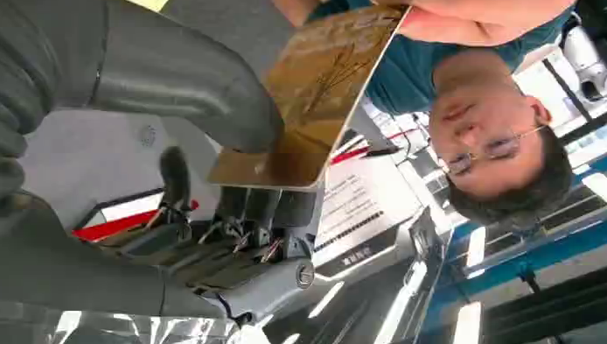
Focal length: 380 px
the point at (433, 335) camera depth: 11 feet
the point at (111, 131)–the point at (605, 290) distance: 12 feet
